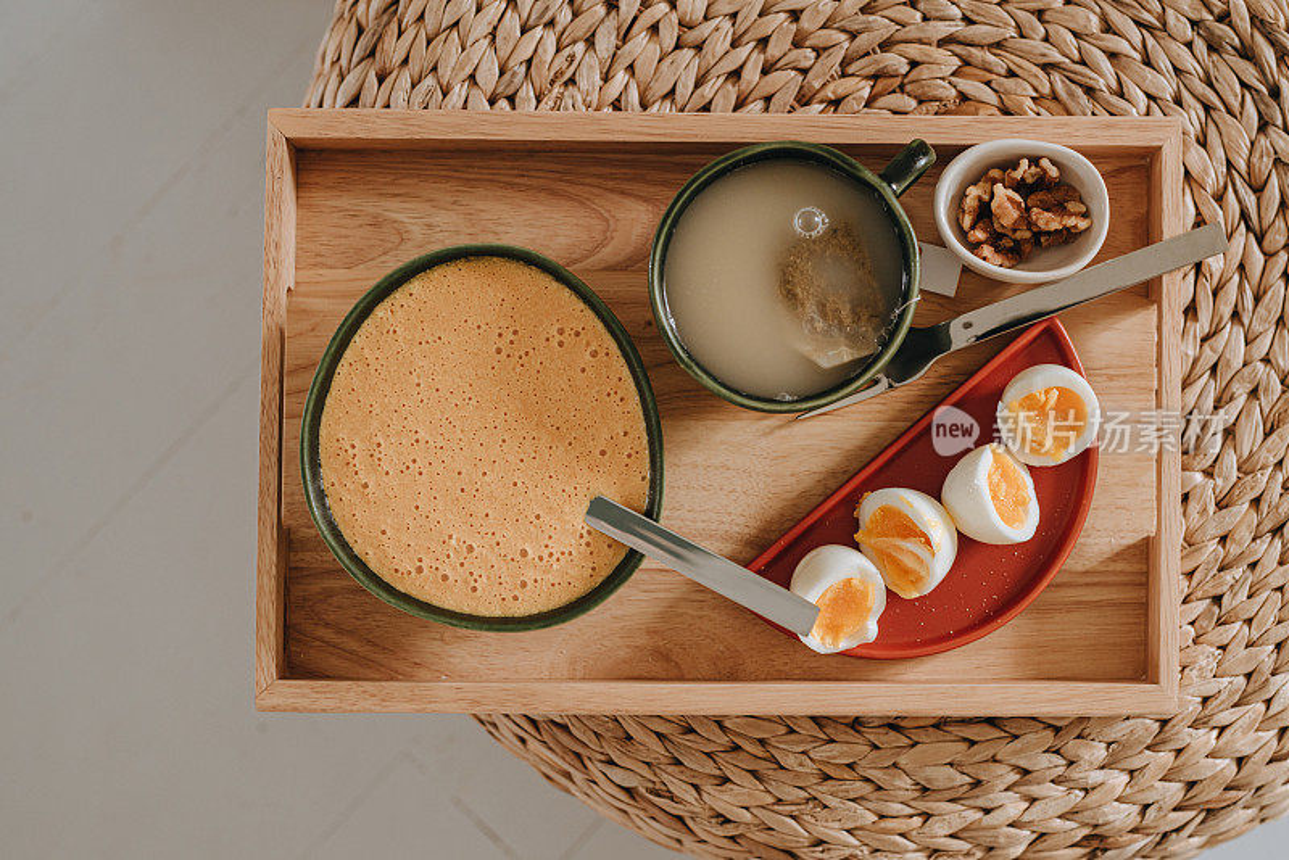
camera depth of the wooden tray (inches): 30
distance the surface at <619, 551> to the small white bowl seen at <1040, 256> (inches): 10
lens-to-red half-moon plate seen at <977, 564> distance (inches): 29
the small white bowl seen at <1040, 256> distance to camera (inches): 30
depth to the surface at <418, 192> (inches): 30
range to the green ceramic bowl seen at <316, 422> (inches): 28
